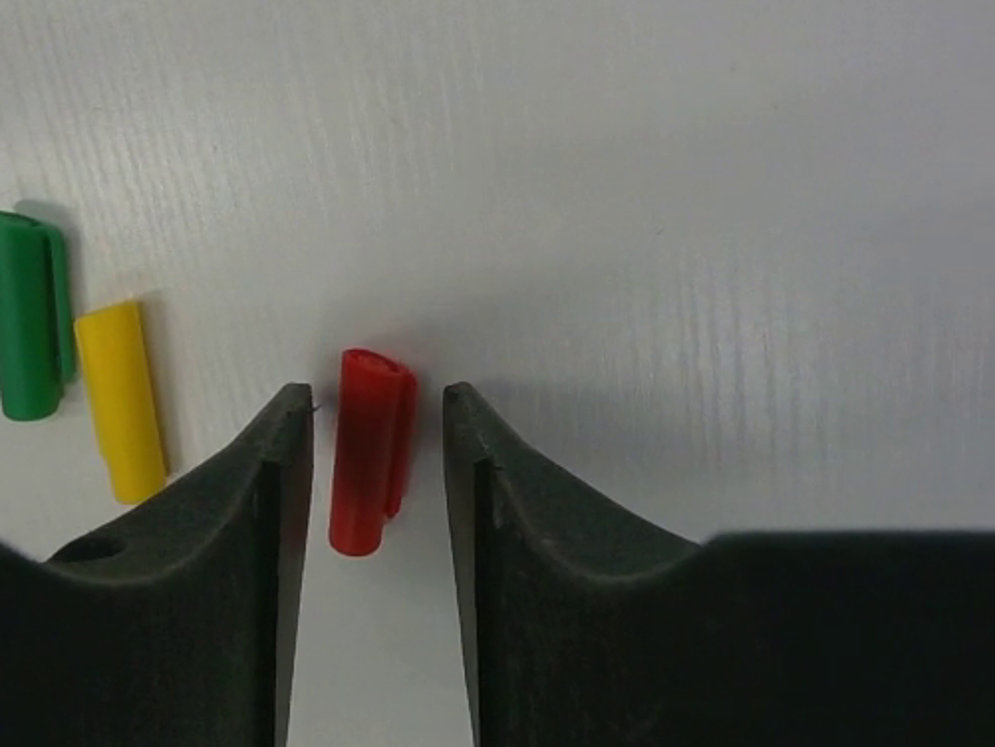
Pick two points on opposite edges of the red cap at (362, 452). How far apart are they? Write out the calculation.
Physical size ≈ 1.5 cm
Edges: (336, 450), (409, 456)
Apparent size = √((409 - 336)² + (456 - 450)²) = 73 px
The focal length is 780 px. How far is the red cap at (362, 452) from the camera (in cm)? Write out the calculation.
Distance = focal length · physical size / apparent size = 780 · 1.5 / 73 = 16.0 cm
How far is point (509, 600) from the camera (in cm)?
6.6
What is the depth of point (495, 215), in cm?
14.3
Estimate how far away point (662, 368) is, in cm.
14.7
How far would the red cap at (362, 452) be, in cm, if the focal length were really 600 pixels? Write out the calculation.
Distance = focal length · physical size / apparent size = 600 · 1.5 / 73 = 12.3 cm
